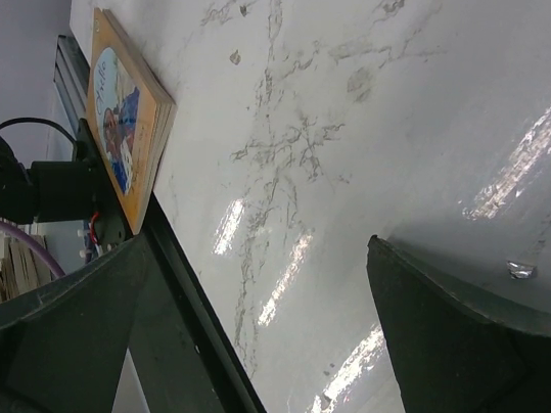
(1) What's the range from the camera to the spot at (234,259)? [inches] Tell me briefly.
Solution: It's roughly 9.2 in from the lens.
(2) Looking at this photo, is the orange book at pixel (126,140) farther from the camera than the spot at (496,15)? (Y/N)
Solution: Y.
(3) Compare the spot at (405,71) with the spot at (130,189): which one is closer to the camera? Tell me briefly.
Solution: That's the spot at (405,71).
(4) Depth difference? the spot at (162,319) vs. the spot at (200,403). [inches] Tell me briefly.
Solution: My estimate is 1.7 in.
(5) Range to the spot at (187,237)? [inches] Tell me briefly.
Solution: 11.0 in or so.
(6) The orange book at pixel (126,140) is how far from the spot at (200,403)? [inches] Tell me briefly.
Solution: Straight line: 8.7 in.
